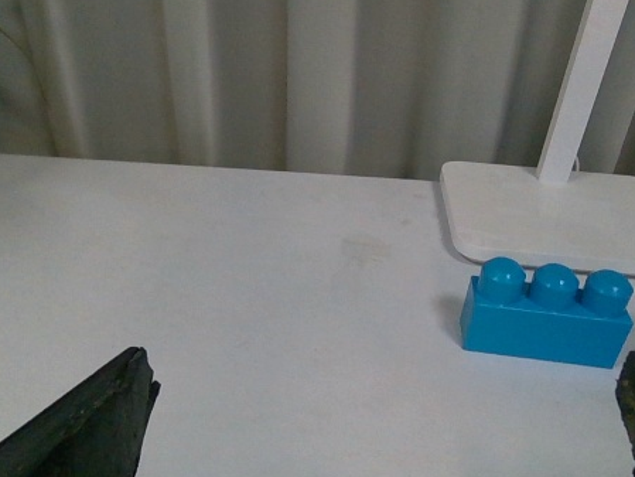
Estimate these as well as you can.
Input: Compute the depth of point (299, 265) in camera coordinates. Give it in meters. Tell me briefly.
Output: About 0.439 m from the camera.
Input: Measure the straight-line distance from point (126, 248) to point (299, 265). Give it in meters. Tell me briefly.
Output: Approximately 0.137 m.
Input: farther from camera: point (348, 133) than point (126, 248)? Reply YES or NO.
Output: YES.
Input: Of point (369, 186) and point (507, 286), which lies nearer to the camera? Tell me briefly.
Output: The closer one is point (507, 286).
